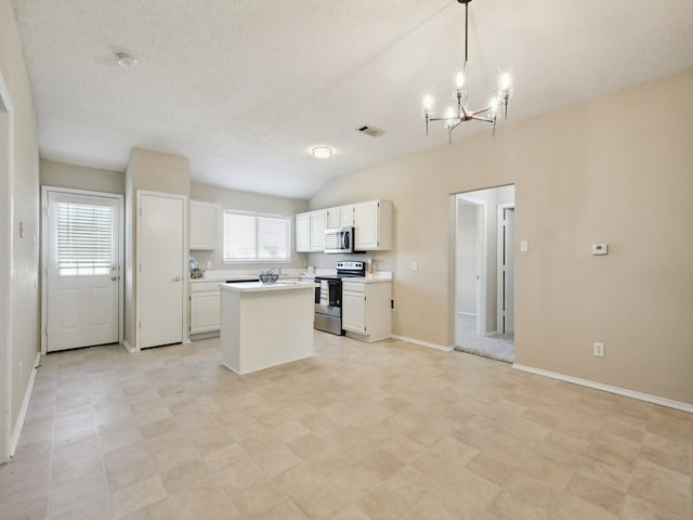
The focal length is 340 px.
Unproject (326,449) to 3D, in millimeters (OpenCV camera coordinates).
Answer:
(-129, 1219, 2166)

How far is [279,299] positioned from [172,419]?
1580 millimetres

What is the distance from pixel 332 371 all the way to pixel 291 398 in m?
0.77

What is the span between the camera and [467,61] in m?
2.56

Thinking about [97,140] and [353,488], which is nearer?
[353,488]

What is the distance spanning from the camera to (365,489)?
179cm

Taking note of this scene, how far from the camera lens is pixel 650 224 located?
9.52ft

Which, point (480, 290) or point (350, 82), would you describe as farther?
point (480, 290)

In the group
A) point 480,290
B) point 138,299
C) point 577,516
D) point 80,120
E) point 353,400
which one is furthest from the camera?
point 480,290

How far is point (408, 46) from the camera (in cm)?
242

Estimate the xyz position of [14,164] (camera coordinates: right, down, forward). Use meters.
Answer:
(-2.14, -0.62, 2.16)

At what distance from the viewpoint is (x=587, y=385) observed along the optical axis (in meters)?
3.22

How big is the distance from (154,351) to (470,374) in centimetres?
393

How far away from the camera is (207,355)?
421 centimetres

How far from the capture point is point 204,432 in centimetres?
235

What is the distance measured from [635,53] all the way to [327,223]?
4.38m

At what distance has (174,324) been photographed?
4742mm

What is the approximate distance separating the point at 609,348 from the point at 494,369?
3.51 feet

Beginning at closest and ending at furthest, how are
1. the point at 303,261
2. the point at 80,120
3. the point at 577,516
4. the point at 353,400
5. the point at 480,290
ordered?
the point at 577,516, the point at 353,400, the point at 80,120, the point at 480,290, the point at 303,261

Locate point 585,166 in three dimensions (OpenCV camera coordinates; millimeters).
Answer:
(2317, -909, 3258)

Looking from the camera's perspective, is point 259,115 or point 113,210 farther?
point 113,210

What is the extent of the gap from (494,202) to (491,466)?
4.37 m

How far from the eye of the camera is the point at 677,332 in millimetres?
2779
